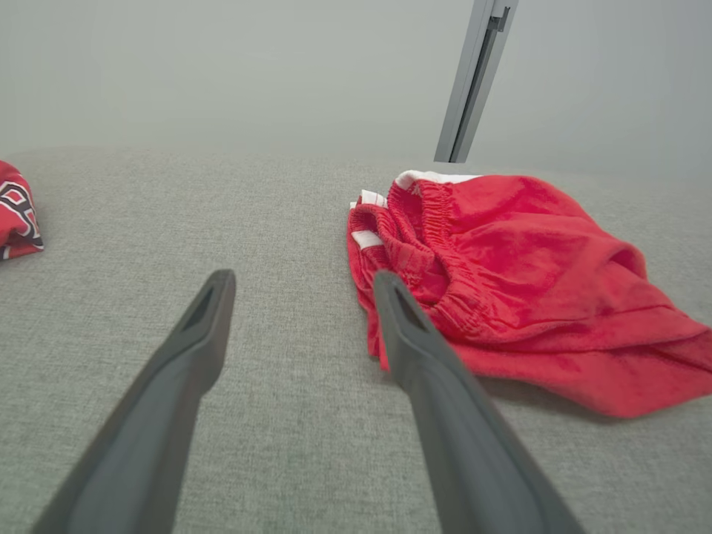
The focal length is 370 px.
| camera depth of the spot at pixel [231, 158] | 36.7 cm |
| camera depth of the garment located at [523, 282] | 17.9 cm |
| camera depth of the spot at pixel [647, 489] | 15.9 cm |
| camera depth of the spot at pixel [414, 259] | 18.5 cm |
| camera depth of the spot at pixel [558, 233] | 18.4 cm |
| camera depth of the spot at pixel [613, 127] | 68.0 cm |
